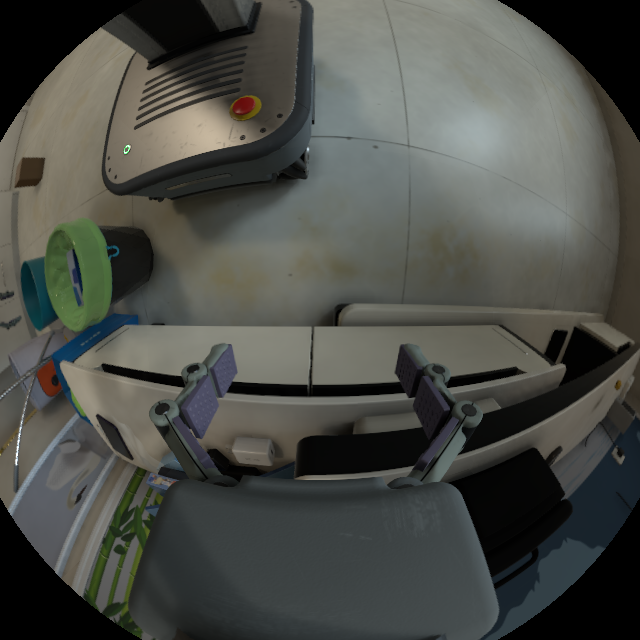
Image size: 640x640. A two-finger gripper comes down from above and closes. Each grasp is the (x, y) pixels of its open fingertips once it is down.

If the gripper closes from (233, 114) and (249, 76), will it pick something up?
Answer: No

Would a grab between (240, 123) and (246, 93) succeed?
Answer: Yes

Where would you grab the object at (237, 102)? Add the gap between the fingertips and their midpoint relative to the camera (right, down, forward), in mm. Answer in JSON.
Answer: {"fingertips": [[236, 129], [251, 88]], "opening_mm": 76, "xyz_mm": [-106, -296, 192]}

